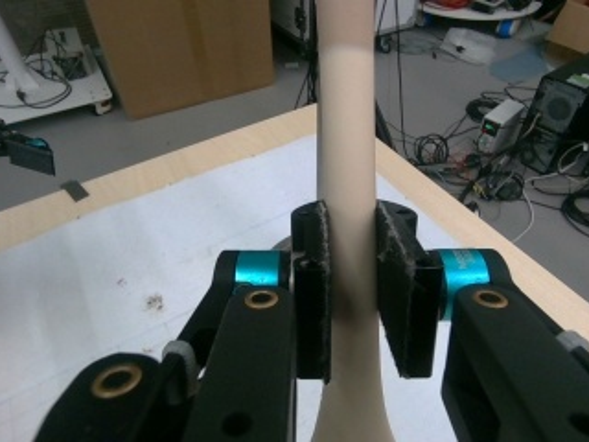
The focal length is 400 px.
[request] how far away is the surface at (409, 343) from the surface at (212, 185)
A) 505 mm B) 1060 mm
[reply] A
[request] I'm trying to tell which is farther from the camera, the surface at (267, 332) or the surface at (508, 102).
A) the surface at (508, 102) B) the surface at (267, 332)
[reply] A
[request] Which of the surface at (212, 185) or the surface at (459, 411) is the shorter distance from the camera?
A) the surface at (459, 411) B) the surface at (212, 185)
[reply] A
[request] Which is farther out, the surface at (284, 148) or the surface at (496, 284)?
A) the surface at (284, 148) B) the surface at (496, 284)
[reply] A
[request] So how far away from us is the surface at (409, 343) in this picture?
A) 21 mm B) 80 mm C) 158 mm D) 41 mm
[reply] B
